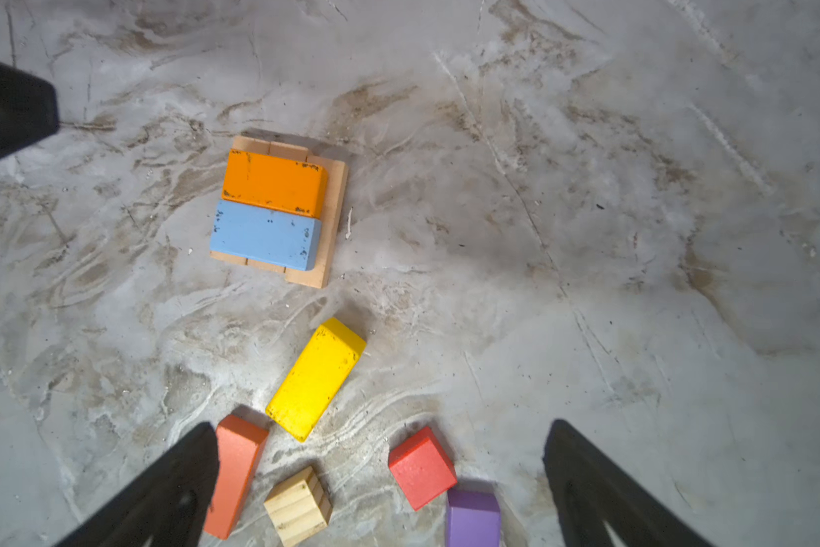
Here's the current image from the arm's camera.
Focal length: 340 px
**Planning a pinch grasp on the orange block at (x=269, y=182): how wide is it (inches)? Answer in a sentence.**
That'd be about 1.1 inches.

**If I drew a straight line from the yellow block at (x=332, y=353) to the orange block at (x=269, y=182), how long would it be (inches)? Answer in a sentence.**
That's roughly 3.9 inches.

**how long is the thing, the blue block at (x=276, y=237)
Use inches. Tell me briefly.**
close to 2.5 inches

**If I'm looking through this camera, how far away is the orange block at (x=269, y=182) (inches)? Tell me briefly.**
Depth: 7.7 inches.

